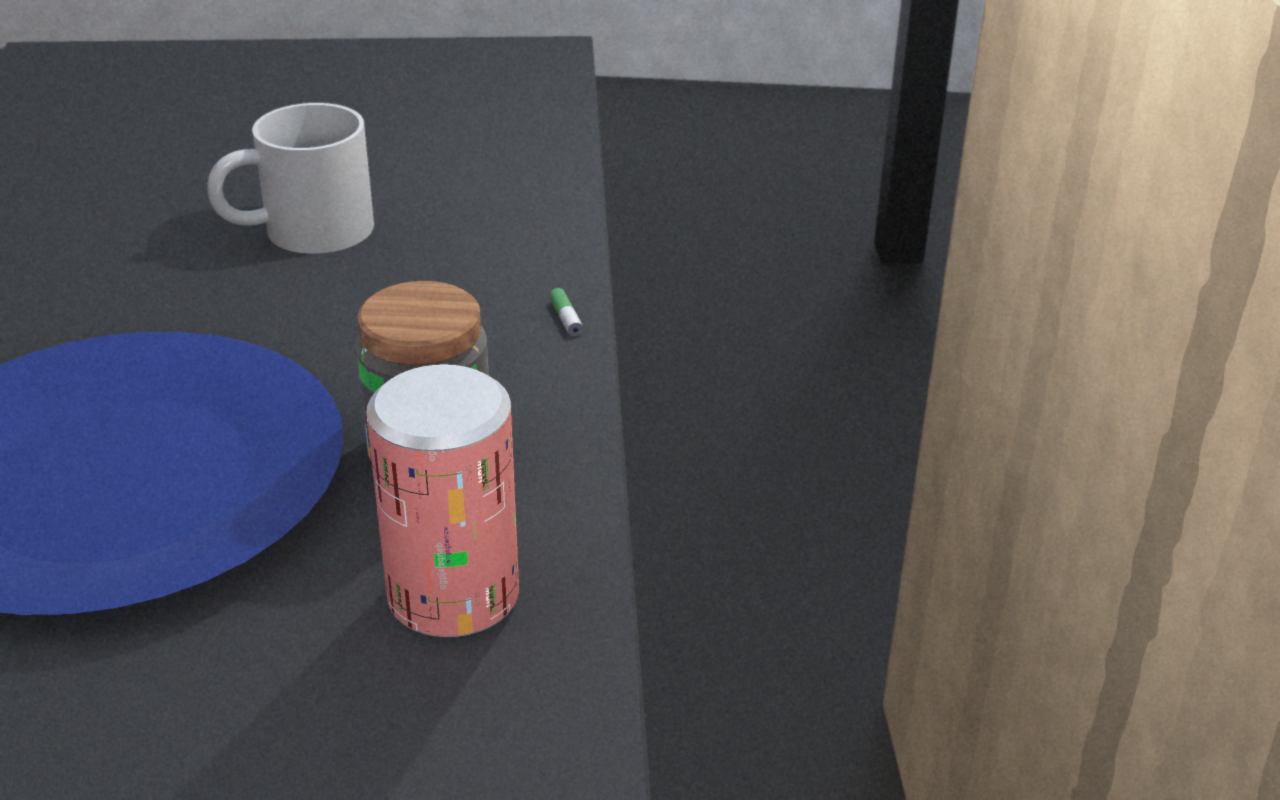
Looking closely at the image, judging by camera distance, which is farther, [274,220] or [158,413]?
[274,220]

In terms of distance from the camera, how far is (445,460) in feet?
2.256

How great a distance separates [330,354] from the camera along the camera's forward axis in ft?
3.143

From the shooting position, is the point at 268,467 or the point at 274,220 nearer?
the point at 268,467

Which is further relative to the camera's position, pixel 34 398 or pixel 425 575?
pixel 34 398

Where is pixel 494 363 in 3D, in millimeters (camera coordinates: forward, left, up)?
(952, 90, 23)

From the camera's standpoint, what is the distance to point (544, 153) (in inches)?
46.87

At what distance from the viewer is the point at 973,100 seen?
4.735 feet

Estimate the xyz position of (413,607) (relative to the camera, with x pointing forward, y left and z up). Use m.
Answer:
(0.743, 0.109, -0.100)

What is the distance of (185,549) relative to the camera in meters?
0.793

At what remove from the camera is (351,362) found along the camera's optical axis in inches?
37.44

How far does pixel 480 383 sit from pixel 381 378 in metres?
0.111

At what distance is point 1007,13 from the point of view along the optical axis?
1.329 m

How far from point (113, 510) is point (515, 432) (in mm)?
224

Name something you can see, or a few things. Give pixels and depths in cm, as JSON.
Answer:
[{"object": "can", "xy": [445, 498], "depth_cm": 70.0}, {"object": "plate", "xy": [151, 465], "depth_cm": 85.8}]

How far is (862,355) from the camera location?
256.6 cm

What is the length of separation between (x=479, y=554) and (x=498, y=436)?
63mm

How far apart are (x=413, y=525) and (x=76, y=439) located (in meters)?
0.274
